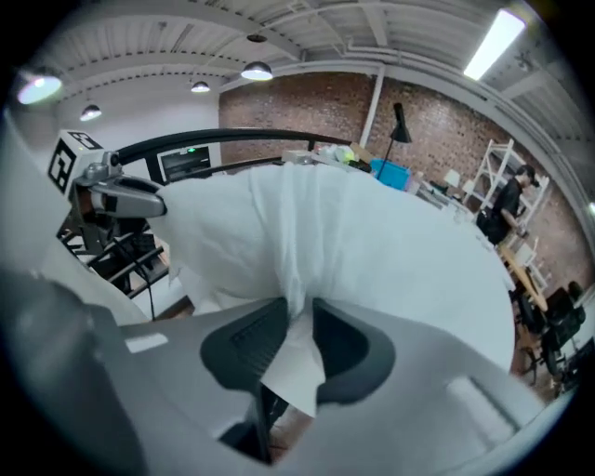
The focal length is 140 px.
Q: Need the closer of the point at [281, 122] and the point at [395, 157] to the camera. Answer in a sentence.
A: From the camera's viewpoint, the closer of the point at [281, 122] and the point at [395, 157] is the point at [395, 157].
Q: Next: depth of the point at [219, 122] minus depth of the point at [187, 119]. Answer in a sentence.
A: The point at [219, 122] is more remote from the camera than the point at [187, 119] by 112 centimeters.
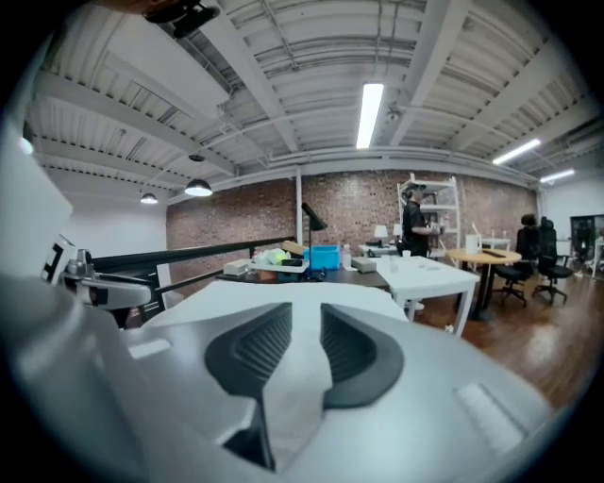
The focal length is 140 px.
Q: Need the closer of the point at [268, 219] and the point at [411, 188] to the camera. Answer in a sentence.
A: From the camera's viewpoint, the closer of the point at [268, 219] and the point at [411, 188] is the point at [411, 188].
Q: Next: depth of the point at [226, 158] minus depth of the point at [426, 285]. Answer in a sentence.
A: The point at [226, 158] is more remote from the camera than the point at [426, 285] by 251 centimeters.
